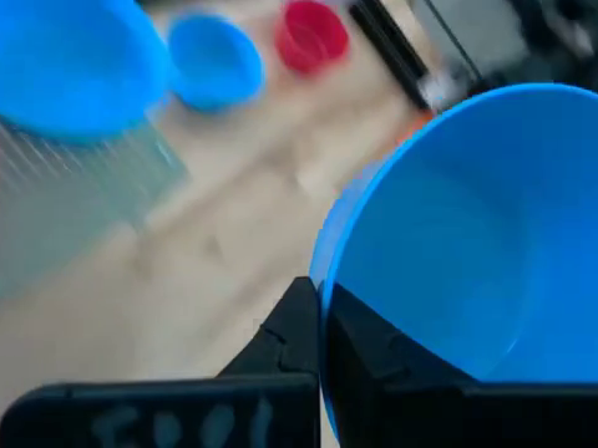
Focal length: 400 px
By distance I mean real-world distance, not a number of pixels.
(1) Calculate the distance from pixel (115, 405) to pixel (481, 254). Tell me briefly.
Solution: Measured in 3D, the distance from pixel (115, 405) to pixel (481, 254) is 14.6cm.
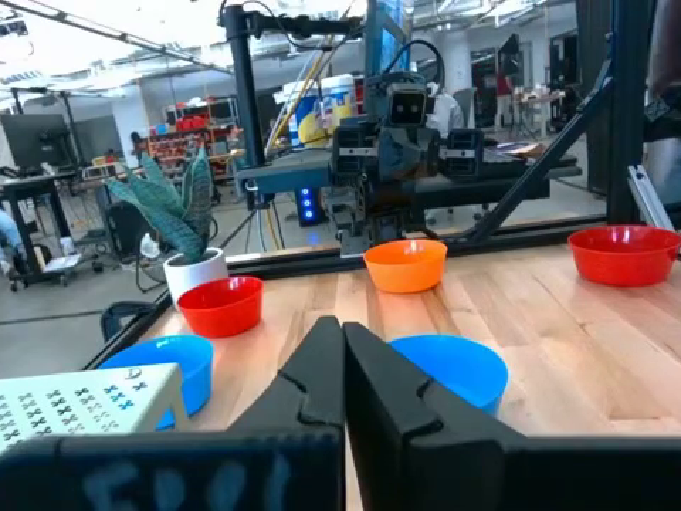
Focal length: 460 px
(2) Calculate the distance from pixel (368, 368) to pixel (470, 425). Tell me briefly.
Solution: Measured in 3D, the distance from pixel (368, 368) to pixel (470, 425) is 2.3cm.
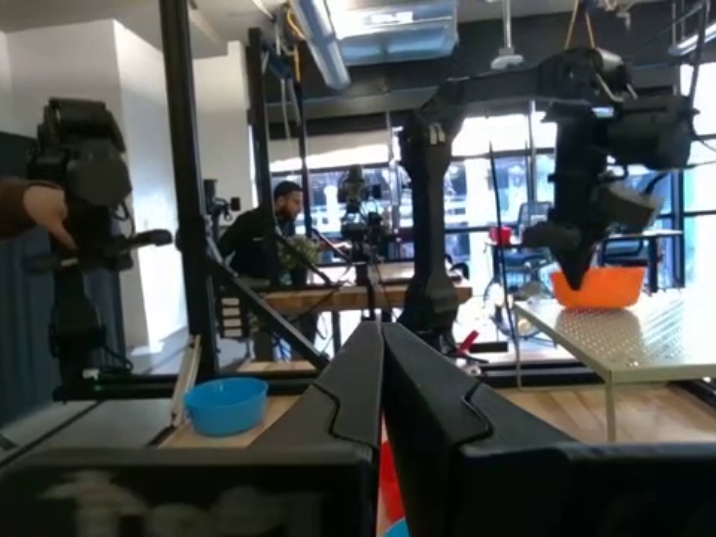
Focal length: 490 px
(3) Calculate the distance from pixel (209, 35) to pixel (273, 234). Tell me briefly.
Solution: Measured in 3D, the distance from pixel (209, 35) to pixel (273, 234) is 285.1cm.
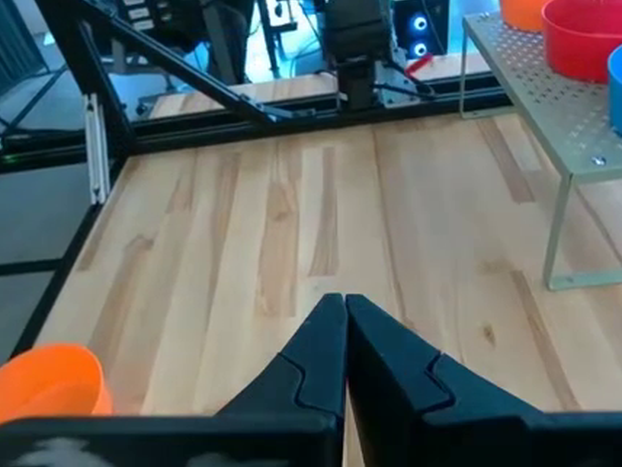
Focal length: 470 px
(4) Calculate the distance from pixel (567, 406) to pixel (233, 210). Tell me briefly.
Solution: Measured in 3D, the distance from pixel (567, 406) to pixel (233, 210) is 40.9cm.
